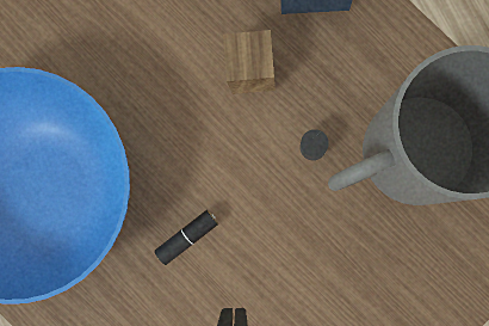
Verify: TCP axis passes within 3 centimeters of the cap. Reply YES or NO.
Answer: NO
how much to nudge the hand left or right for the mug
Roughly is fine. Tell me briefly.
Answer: 15 centimeters right, approximately.
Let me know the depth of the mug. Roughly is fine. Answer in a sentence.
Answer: It's about 35 centimeters away.
